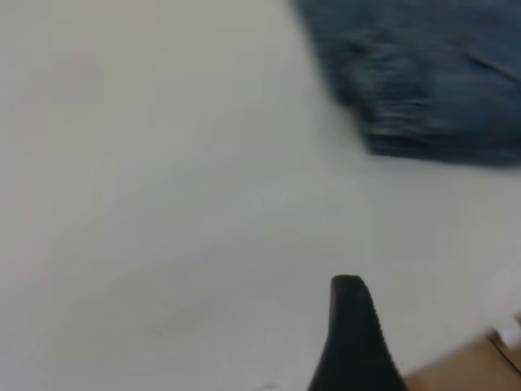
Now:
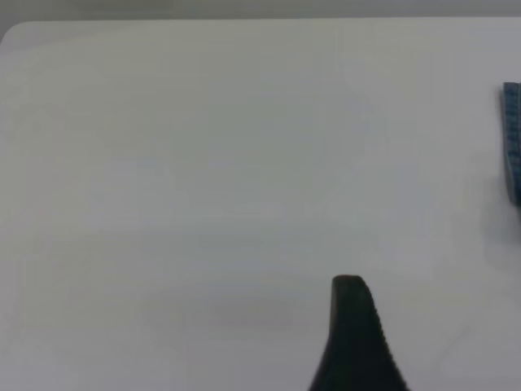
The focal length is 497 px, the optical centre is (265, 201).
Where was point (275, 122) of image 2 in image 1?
[86, 95]
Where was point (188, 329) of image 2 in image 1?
[64, 360]
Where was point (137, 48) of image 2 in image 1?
out of view
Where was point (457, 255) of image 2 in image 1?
[311, 180]
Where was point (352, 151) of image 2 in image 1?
[180, 104]
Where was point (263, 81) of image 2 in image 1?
[56, 51]
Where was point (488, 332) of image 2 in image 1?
[358, 245]
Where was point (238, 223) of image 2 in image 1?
[82, 224]
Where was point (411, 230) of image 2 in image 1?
[263, 170]
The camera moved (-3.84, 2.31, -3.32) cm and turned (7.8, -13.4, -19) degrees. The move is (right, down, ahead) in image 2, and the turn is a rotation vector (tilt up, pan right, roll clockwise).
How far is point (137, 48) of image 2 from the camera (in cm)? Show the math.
Same point in image 1: out of view, so can't triangulate
Estimated depth ≈ 68.1 cm
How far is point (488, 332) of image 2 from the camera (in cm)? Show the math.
Same point in image 1: (358, 245)
Lens distortion: small
Corrected for the turn = (358, 245) rotated by (-7.8, 13.4, 19) degrees = (455, 371)
Disparity in y = 371 − 332 = 39 px
Pixels from centre = 371 − 201 = 170 px
Depth = (focal length × move down − pixels from centre × move ahead) / disparity = (497 × 2.31 − 170 × (-3.32)) / 39 = (1148.07 − (-564.4)) / 39 = 1712.47 / 39 = 43.9 cm
